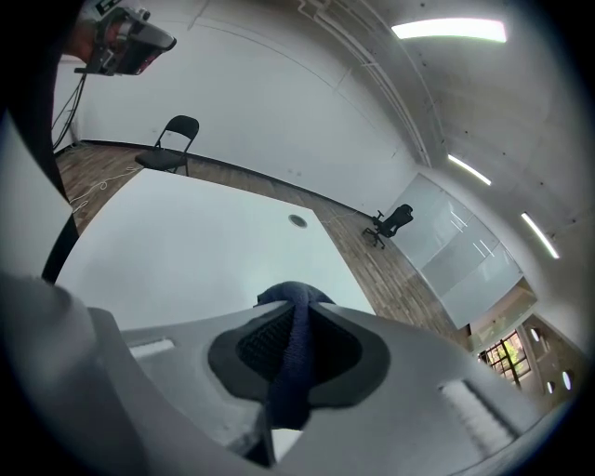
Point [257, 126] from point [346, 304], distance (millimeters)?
About 2546 mm.

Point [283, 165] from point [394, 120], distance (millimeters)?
About 2698 mm.

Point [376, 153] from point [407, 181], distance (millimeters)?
About 1884 mm.

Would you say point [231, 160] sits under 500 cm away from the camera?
Yes.

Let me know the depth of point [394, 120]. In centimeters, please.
About 224.1 cm.

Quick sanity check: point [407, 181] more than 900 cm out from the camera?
No.

